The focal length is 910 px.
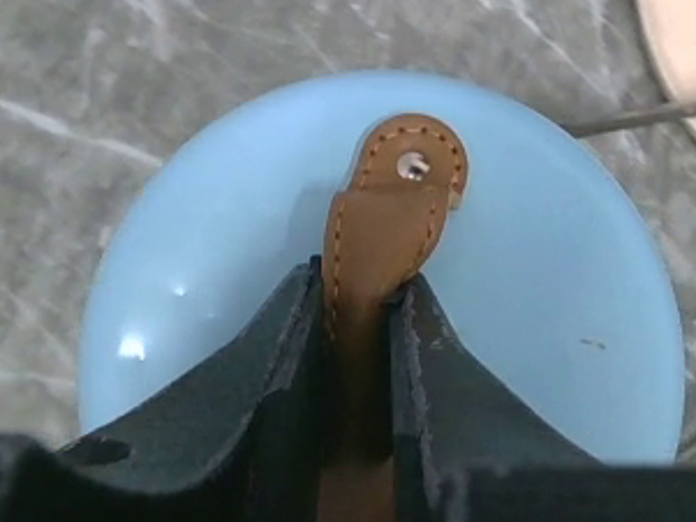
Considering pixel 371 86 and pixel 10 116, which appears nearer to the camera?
pixel 371 86

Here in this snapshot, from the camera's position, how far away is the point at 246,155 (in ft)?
0.54

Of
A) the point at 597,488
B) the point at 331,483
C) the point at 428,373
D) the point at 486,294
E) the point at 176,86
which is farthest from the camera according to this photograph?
the point at 176,86

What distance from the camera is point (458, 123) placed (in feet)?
0.54

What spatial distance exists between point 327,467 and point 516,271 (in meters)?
0.05

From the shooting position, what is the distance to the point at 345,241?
14.2cm

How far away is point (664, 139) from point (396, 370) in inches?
11.60

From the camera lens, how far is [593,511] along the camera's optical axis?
0.03 metres

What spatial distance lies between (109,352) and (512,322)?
7.0 cm

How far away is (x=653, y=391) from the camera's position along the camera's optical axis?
0.516ft

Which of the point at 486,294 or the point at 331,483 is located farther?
the point at 486,294

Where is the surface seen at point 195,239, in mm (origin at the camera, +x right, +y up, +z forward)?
(-27, 4, 163)

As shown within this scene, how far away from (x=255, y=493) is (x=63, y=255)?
0.911ft

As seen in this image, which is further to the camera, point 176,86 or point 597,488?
point 176,86

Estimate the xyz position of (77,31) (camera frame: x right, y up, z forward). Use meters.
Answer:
(-0.106, 0.090, 0.353)

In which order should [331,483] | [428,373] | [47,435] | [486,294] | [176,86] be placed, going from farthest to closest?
[176,86], [47,435], [486,294], [331,483], [428,373]

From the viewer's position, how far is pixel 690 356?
0.35 metres

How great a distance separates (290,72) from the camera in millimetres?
357

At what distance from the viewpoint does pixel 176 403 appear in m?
0.09

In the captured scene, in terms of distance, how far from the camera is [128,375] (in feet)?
0.53

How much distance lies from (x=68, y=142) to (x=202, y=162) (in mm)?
197

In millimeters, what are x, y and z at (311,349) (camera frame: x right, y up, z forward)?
(-5, -11, 117)
